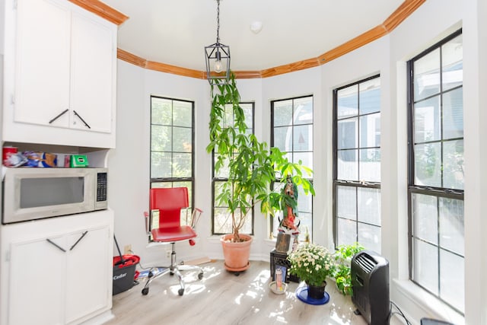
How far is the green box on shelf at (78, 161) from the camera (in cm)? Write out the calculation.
Edge pixels: (70, 161), (88, 161)
True span ≈ 14.6 cm
Apparent span = 88 − 70 = 18 px
Focal length ≈ 250 px
Depth = focal length × true span ÷ apparent span = 250 × 14.6 ÷ 18 = 202.8 cm
